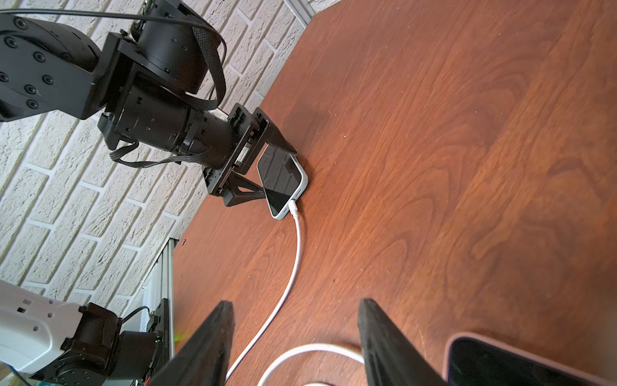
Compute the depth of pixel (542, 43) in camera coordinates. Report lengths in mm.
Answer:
Its depth is about 163 mm.
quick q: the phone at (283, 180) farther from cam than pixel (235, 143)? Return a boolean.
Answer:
true
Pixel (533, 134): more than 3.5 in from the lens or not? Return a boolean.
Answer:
true
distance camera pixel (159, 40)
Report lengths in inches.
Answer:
I'd estimate 7.3 in.
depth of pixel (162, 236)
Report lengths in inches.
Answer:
The camera is 24.7 in from pixel (162, 236).
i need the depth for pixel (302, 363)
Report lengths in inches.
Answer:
7.5 in, roughly.
